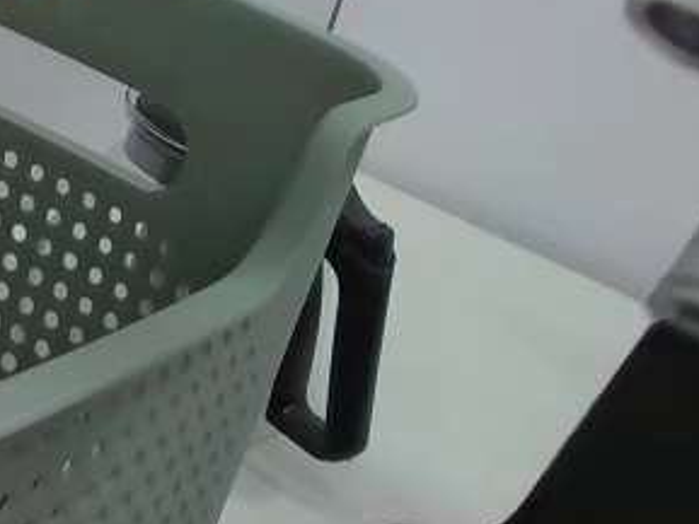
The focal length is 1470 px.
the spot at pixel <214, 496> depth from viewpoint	0.375 m.
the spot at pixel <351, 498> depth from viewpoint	0.573 m.
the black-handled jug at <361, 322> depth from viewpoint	0.538 m.
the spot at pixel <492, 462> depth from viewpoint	0.645 m.
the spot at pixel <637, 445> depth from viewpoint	0.314 m.
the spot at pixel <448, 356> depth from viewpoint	0.743 m.
